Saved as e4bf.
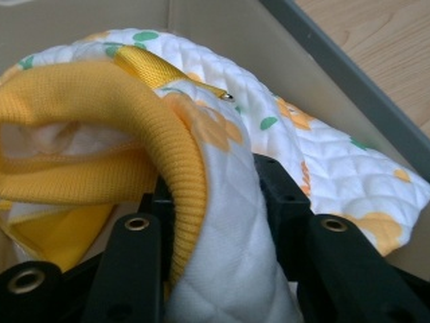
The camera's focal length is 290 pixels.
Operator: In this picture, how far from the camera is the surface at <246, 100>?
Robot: 14.6cm.
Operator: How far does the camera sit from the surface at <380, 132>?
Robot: 13.6cm.
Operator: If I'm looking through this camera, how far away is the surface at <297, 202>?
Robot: 7.9cm.
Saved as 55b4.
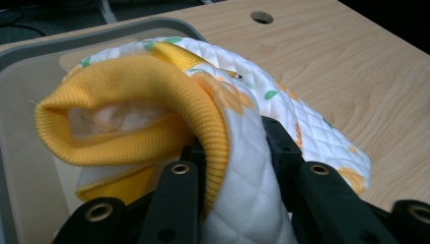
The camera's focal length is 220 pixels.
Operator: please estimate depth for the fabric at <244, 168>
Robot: 7.1cm.
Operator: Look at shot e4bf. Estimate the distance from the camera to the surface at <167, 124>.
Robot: 8.3cm.
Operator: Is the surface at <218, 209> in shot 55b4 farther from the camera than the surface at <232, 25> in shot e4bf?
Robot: No.
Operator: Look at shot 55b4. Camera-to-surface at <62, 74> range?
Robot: 22.2cm.
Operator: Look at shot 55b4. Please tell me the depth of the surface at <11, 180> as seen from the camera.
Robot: 14.3cm.
